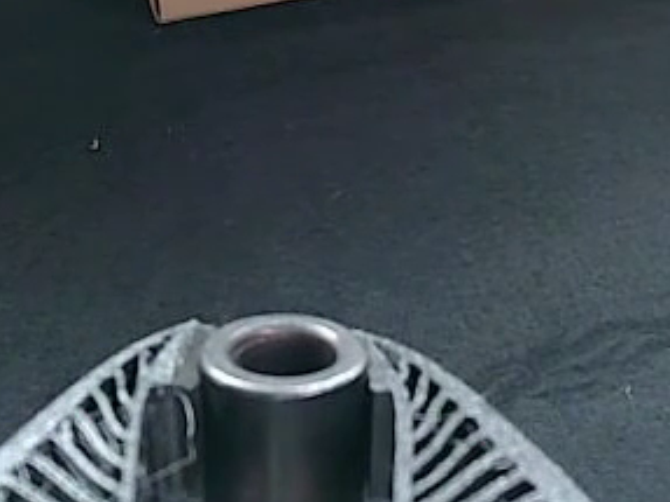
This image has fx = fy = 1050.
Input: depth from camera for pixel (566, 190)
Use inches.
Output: About 12.9 in
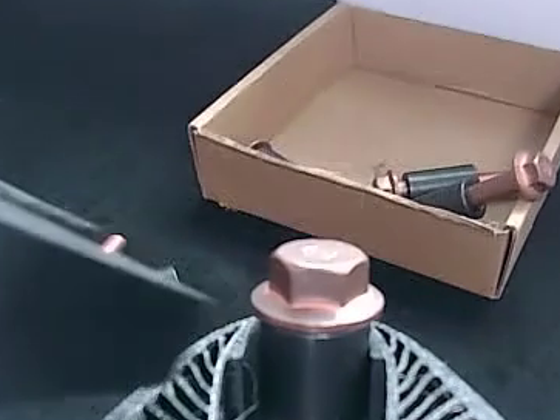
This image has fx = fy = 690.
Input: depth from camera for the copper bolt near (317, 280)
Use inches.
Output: About 4.3 in
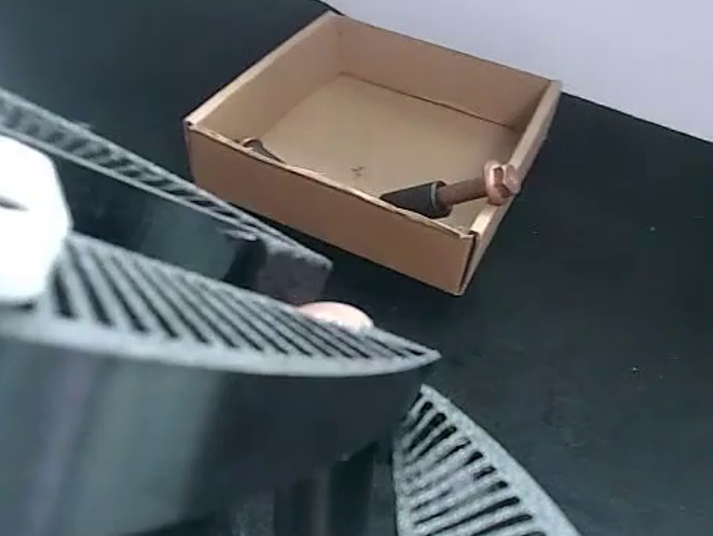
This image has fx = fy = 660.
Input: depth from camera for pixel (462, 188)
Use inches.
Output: About 11.9 in
